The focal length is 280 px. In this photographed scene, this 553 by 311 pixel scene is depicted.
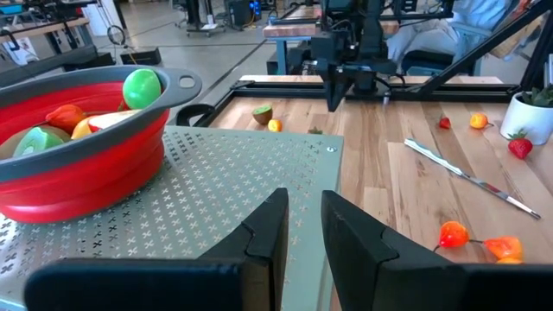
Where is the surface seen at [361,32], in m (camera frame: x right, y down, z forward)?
(0.139, -0.209, 0.464)

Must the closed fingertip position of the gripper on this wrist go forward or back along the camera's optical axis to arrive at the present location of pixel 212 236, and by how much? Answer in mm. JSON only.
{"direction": "forward", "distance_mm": 95}

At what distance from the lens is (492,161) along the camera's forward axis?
0.483 m

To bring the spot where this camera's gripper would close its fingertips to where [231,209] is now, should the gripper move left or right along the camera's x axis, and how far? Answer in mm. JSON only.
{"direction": "left", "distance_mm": 48}

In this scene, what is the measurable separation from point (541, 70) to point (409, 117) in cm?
28.3

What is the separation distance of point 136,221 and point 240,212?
8.3cm

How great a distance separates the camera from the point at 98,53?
3506 mm

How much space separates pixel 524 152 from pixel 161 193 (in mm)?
577

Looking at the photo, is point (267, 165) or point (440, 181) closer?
point (267, 165)

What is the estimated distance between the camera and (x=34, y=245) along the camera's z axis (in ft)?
0.680

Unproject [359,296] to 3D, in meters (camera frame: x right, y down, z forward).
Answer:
(0.020, 0.034, 0.069)

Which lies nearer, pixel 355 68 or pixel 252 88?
pixel 355 68

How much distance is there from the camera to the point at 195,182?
25.9cm

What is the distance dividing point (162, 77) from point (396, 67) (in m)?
0.338

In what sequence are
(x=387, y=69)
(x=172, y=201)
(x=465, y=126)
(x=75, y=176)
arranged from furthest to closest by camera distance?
(x=465, y=126), (x=387, y=69), (x=172, y=201), (x=75, y=176)

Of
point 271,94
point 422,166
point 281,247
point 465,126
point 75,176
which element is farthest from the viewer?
point 271,94

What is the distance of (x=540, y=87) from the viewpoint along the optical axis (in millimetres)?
601

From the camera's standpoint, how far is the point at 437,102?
68.6 centimetres

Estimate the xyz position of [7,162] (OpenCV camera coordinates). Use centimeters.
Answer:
(-15.4, 0.3, 15.8)

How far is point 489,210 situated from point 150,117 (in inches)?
17.72

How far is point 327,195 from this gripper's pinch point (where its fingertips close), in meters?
0.013

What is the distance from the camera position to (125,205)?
0.237 metres

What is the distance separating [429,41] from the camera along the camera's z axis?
1743 millimetres

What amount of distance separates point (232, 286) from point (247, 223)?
41 mm

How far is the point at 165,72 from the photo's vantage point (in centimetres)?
27.2

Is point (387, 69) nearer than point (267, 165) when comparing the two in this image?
No

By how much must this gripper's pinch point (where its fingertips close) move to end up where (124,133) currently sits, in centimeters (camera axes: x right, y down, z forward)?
(-11.7, -3.6, 8.5)
